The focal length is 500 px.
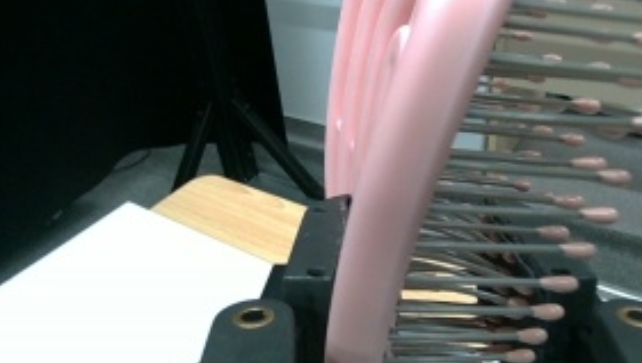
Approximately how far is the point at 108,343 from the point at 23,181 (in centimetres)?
117.3

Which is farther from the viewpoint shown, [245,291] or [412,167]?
[245,291]

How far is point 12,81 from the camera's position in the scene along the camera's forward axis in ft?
4.14

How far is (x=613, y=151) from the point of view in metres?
1.58

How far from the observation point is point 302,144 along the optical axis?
182.8 centimetres

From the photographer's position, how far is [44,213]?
145.2 cm

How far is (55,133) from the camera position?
4.584 feet

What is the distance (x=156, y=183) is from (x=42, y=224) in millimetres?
367

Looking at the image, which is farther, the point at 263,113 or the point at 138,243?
the point at 263,113

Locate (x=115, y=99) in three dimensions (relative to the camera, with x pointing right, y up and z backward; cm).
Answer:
(-57.9, 23.2, -150.0)

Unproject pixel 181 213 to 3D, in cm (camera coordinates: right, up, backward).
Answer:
(-14.5, -3.5, -54.4)

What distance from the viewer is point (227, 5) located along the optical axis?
137.1cm

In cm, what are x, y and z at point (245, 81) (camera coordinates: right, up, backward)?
(-21.5, 29.3, -150.7)

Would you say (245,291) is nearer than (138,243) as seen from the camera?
Yes

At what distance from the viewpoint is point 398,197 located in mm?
54

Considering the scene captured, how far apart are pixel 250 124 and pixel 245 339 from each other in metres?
1.48

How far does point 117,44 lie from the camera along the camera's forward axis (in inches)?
56.51

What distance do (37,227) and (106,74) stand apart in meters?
0.47

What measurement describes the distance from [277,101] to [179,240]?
1156 millimetres

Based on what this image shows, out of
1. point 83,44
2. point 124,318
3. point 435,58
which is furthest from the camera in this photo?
point 83,44

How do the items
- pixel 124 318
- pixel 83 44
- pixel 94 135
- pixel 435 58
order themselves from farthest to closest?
pixel 94 135, pixel 83 44, pixel 124 318, pixel 435 58

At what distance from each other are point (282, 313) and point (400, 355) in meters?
0.02

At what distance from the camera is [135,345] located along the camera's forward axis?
1.237 ft
